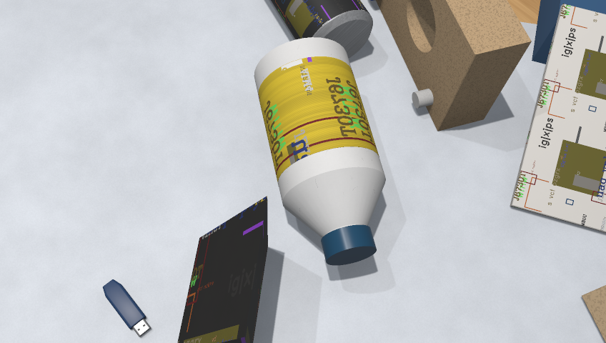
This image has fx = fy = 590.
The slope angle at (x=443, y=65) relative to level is 90 deg.
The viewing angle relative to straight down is 27 deg.
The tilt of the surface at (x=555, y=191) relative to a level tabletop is 20 deg.
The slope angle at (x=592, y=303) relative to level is 63 deg.
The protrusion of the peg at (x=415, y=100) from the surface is 11 mm.
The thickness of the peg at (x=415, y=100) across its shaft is 12 mm.
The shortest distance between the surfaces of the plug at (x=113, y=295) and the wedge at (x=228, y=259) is 17 mm.
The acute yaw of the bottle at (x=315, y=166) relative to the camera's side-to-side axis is 77 deg.
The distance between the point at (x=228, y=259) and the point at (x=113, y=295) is 82 mm.
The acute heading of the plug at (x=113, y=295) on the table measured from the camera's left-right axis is 49 deg.
